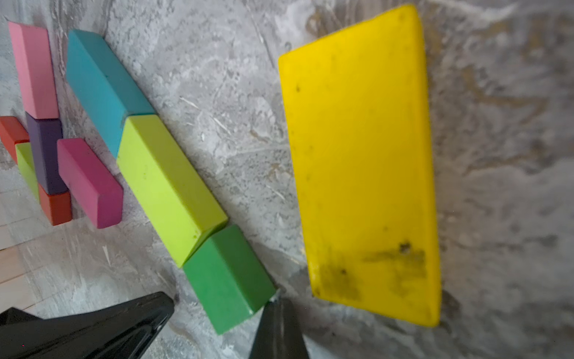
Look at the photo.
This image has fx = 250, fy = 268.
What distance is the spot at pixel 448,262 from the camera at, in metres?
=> 0.064
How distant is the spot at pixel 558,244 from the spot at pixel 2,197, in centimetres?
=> 74.1
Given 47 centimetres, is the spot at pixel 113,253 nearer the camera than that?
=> yes
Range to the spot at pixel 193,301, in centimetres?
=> 13.9
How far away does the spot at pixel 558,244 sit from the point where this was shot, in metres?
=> 0.052
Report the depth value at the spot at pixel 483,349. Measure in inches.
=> 2.5
